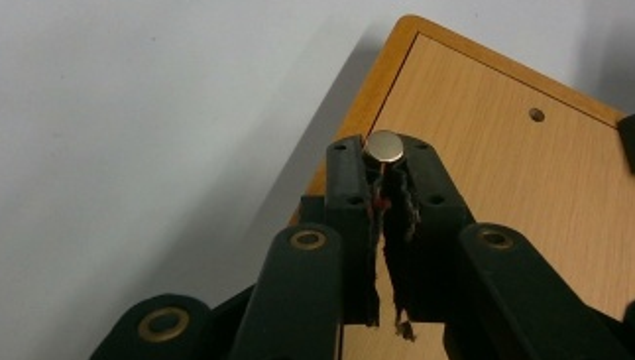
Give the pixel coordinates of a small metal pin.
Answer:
(386, 148)

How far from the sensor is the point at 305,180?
0.144m

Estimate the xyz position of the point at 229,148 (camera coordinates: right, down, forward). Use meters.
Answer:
(-0.028, -0.010, 0.139)

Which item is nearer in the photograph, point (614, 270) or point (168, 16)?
point (614, 270)

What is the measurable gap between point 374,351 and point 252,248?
0.049 meters

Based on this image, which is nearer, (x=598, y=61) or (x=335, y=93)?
(x=335, y=93)

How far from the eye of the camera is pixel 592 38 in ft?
0.748

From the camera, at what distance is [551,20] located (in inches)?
8.67

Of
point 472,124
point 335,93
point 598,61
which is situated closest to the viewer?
point 472,124

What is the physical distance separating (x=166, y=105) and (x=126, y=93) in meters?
0.012

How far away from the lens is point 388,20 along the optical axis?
18.0 centimetres

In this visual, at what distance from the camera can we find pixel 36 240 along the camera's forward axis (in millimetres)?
114

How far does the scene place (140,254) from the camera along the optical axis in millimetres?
121

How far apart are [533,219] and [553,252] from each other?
11 mm

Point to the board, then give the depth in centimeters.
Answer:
(518,209), 12.3 centimeters

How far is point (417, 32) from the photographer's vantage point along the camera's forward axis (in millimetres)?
153

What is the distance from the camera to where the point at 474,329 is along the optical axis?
0.064 m

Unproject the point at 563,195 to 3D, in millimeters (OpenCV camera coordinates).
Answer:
(76, 5, 128)

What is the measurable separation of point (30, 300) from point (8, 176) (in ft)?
0.109
